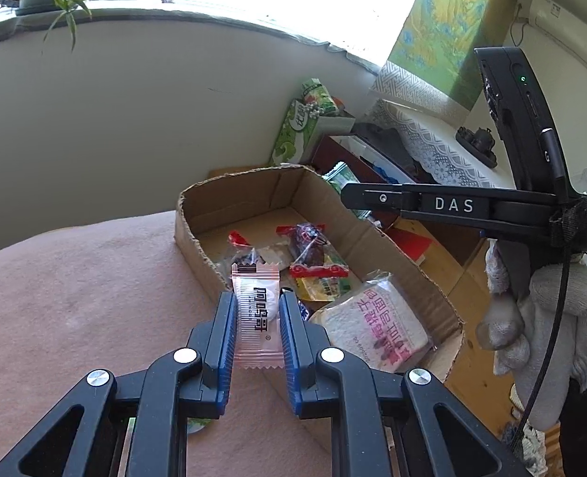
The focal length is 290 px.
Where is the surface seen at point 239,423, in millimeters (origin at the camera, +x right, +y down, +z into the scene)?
(-35, 137, 177)

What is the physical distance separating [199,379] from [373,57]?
1.070 m

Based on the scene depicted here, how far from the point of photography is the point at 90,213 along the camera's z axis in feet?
2.007

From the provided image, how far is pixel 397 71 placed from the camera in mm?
930

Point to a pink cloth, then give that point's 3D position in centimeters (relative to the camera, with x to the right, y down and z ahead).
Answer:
[30,314], at (-21.1, 6.6, 15.6)

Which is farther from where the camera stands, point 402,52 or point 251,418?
point 402,52

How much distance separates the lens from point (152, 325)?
0.204 m

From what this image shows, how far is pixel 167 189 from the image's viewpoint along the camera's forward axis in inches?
29.18

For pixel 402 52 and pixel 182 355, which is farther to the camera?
pixel 402 52

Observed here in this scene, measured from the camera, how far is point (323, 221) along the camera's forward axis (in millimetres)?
338

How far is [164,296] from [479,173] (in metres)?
1.018

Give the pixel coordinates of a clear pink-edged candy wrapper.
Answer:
(257, 314)

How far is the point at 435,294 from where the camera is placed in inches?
10.38

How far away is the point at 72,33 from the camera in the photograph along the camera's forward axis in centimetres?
21.6

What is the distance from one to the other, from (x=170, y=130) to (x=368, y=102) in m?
0.772

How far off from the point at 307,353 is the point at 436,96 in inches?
63.27

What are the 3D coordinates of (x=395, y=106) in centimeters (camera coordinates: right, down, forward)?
(42.9, -52.3, 103.1)

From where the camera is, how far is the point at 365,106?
102.8 cm

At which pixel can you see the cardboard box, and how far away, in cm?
(189, 239), 20.8 cm

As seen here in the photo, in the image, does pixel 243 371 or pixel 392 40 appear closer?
pixel 243 371
